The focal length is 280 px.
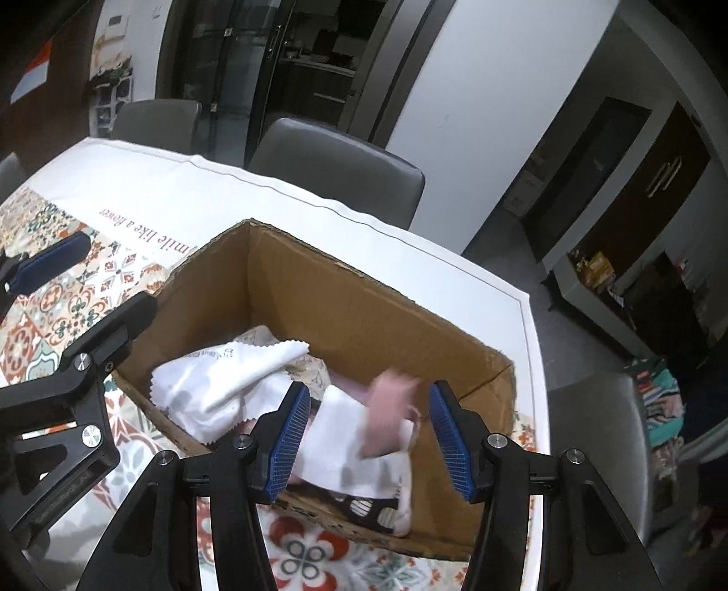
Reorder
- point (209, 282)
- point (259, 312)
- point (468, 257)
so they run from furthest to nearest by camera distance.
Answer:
point (468, 257)
point (259, 312)
point (209, 282)

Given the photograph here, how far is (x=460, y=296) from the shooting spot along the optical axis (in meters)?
0.460

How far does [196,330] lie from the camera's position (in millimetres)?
185

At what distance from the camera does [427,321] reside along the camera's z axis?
0.627 ft

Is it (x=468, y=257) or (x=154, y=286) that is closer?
(x=154, y=286)

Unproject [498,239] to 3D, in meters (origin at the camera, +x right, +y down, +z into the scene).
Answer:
(1.231, -0.692, 2.379)

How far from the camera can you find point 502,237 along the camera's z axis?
95.97 inches

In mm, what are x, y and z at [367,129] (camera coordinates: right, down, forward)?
(-1, -899, 1160)

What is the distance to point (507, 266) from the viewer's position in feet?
6.996

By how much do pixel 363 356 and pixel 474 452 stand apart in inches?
6.99

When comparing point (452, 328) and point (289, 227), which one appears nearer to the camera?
point (452, 328)

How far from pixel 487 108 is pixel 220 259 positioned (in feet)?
3.968

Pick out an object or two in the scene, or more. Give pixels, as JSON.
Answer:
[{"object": "pink ribbed fabric band", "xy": [387, 421]}]

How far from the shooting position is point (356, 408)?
0.210 m

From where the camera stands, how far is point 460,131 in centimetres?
96.5

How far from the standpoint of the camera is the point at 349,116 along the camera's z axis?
1229 mm

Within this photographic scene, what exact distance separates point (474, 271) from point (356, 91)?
1248 mm

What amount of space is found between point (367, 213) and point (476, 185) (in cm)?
87.9
